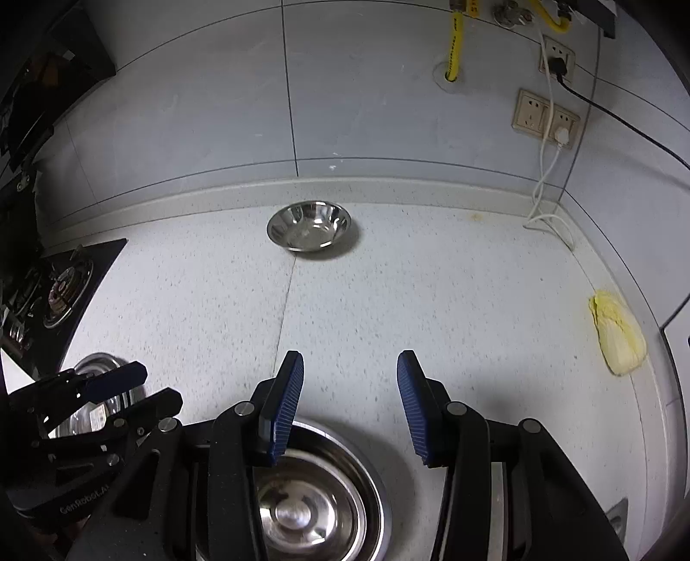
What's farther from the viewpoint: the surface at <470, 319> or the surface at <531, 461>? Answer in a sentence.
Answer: The surface at <470, 319> is deeper.
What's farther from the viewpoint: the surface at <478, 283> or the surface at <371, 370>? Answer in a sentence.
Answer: The surface at <478, 283> is deeper.
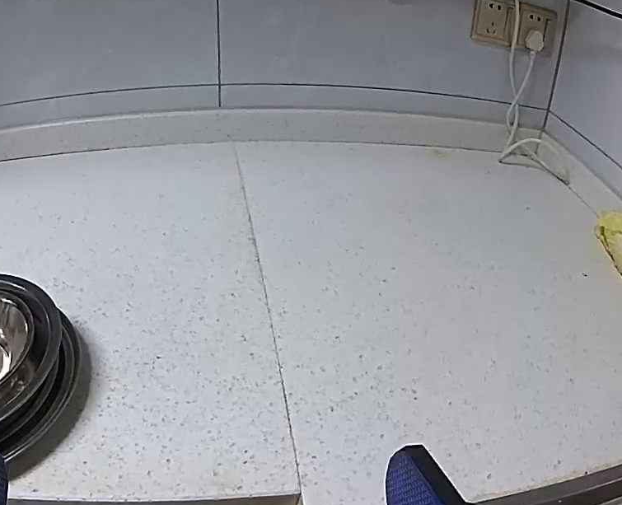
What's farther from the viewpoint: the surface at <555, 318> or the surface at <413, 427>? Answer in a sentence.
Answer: The surface at <555, 318> is deeper.
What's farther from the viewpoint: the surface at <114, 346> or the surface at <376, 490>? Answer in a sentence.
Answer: The surface at <114, 346> is deeper.
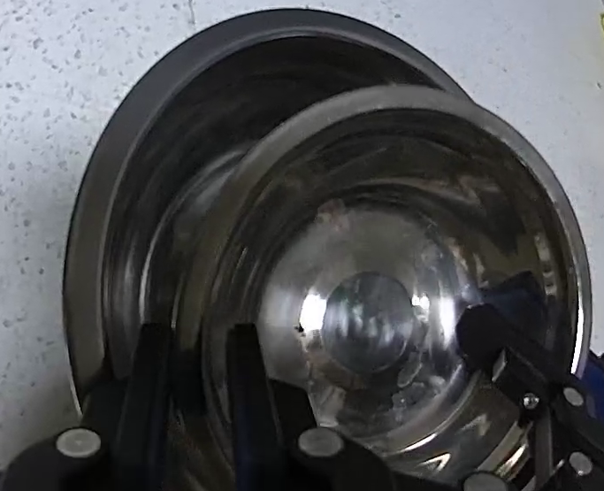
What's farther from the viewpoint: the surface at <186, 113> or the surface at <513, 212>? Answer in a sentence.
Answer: The surface at <513, 212> is deeper.
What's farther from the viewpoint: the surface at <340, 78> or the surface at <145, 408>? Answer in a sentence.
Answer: The surface at <340, 78> is deeper.
